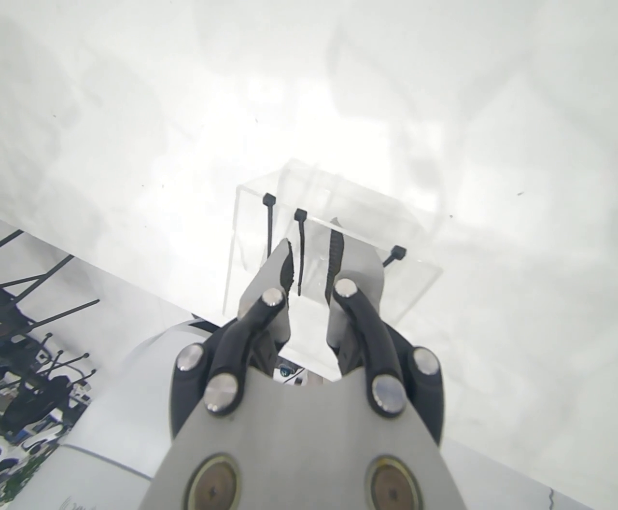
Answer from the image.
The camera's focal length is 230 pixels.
(1) What's the camera's distance to the white bench near (121, 120)? Answer in millimetres. Just the number.
Solution: 143
(2) I want to know how far the surface at (336, 183) is from the surface at (404, 279). Answer in millimetres. Just the number.
Solution: 75
(3) From where the camera is, is the surface at (358, 85) the more distant one compared to the surface at (65, 269)? Write 1 for yes and 0 for no.
Solution: 0
(4) Quick check: how far is the surface at (358, 85) from the white bench near (121, 120)? Answer in millimetres. Just the number.
Solution: 156
(5) I want to know how far the surface at (127, 302) is from the surface at (288, 87). Answer in millimetres. Just the number.
Solution: 2391
(6) The surface at (404, 279) and the surface at (259, 116): which of them is farther from the lens?
Solution: surface at (404, 279)
